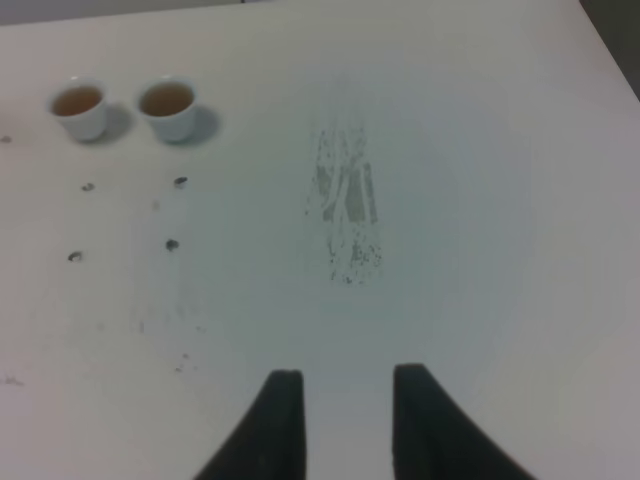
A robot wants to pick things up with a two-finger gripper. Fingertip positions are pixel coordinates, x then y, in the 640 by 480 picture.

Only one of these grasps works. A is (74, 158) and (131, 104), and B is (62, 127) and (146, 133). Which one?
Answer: A

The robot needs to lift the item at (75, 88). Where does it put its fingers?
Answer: [[44, 136], [127, 108]]

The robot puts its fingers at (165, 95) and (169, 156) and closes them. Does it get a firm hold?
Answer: Yes

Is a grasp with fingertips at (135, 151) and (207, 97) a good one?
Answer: Yes

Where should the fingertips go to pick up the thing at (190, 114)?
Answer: [[130, 134], [216, 112]]

